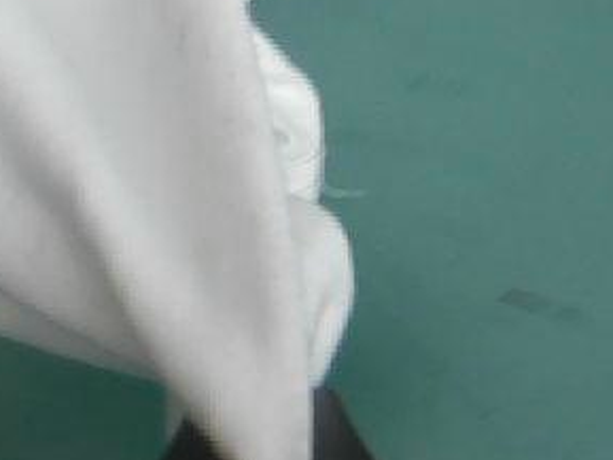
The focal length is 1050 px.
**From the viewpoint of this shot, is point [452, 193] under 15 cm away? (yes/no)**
No.

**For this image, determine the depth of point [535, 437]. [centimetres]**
I'd say 23.1 cm.

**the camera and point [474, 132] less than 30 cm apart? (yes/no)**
Yes.

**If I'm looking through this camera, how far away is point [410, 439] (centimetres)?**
I'd estimate 22.9 cm.

